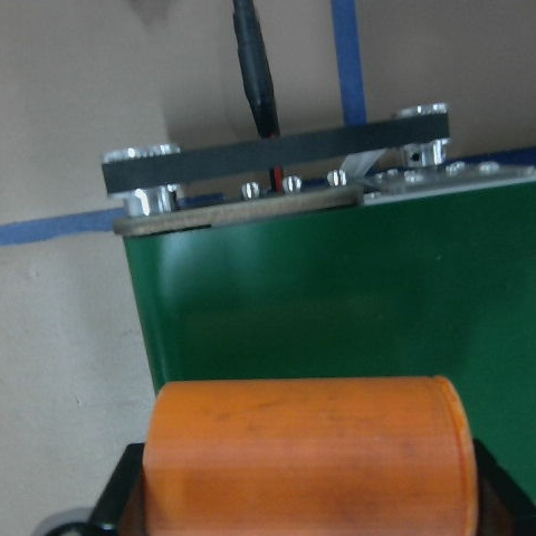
the orange cylinder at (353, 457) depth (from camera): 129 millimeters
the orange cylinder L-R distance from jaws: Right by 11 millimeters
